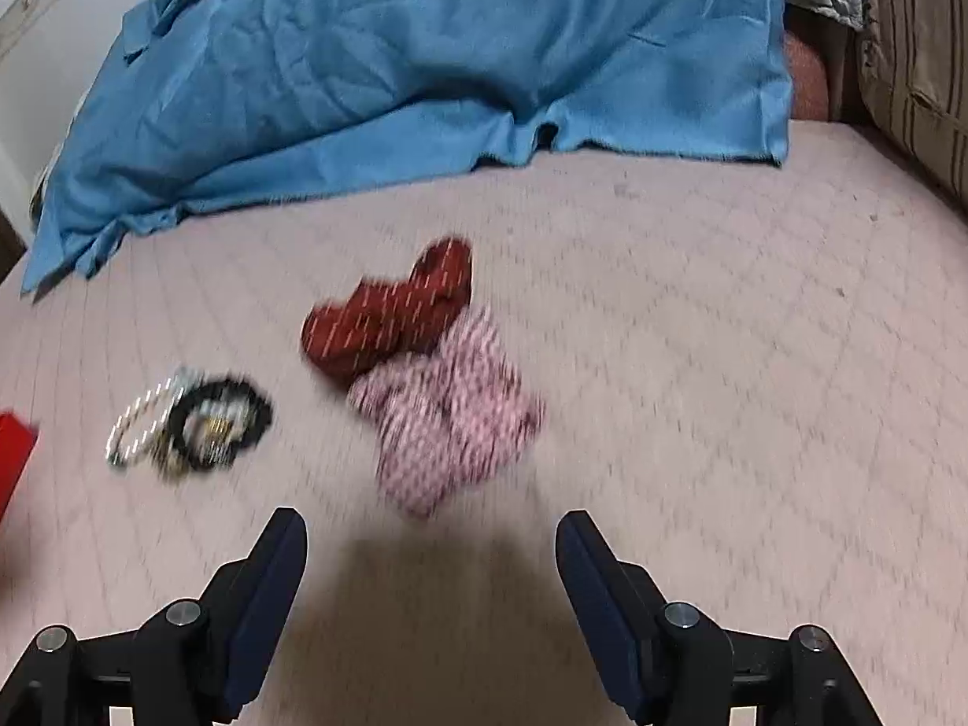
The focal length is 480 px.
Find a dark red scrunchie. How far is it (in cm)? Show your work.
Location: (392, 316)
Edges: (307, 358), (471, 277)
Size in pixels = sqrt((471 - 307)^2 + (358 - 277)^2) = 183 px
Physical size ≈ 7.7 cm
Distance = focal length * physical size / size in pixels = 480 * 7.7 / 183 = 20.2 cm
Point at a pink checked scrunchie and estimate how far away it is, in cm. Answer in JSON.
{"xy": [447, 430], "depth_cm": 18.7}
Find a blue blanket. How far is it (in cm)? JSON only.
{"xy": [423, 29], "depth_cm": 34.0}
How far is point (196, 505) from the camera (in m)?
0.225
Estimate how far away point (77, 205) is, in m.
0.511
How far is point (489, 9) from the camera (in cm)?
32.0
